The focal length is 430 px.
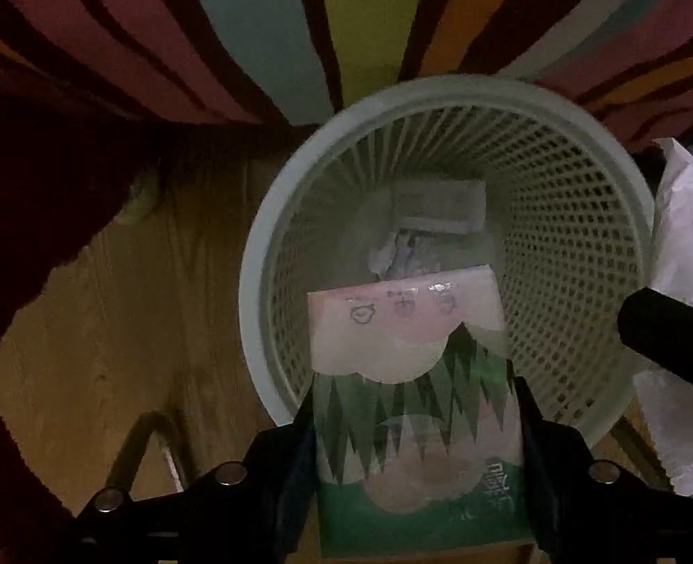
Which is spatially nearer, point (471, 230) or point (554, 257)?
point (554, 257)

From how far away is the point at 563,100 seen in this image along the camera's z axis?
188mm

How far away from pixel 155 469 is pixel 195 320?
22.2cm

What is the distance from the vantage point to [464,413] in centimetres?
8.8

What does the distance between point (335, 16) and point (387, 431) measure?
13.0 centimetres

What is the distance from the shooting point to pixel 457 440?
0.09m

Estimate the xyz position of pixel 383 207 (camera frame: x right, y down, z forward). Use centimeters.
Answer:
(3.2, -6.5, 36.8)

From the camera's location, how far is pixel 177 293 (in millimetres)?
451

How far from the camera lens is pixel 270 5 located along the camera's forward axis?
0.12 meters

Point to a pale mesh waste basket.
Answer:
(563,202)

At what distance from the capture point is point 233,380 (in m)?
0.47

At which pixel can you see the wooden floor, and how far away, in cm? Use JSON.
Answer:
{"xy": [125, 313], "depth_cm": 45.6}

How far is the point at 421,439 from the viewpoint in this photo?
8.9 cm

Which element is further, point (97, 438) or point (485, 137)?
point (97, 438)

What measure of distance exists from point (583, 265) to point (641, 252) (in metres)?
0.06

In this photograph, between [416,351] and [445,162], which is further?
[445,162]

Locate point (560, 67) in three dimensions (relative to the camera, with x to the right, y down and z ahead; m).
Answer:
(0.090, -0.097, 0.154)

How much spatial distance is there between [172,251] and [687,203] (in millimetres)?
452

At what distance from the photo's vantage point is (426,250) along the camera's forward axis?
15.12 inches
